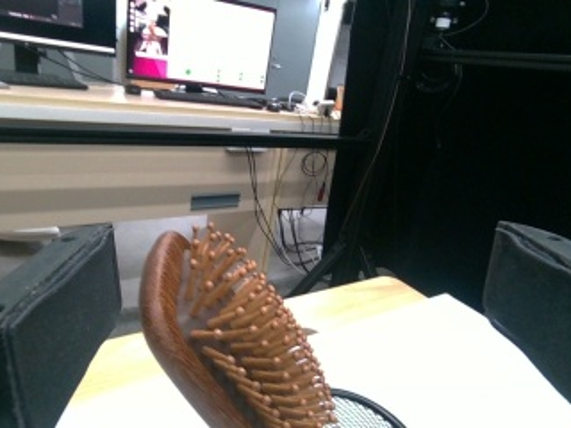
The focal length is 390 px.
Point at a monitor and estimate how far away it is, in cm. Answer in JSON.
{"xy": [198, 40], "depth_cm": 158.2}
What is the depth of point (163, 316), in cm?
12.3
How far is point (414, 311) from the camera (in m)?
0.524
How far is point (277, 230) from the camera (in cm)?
178.6
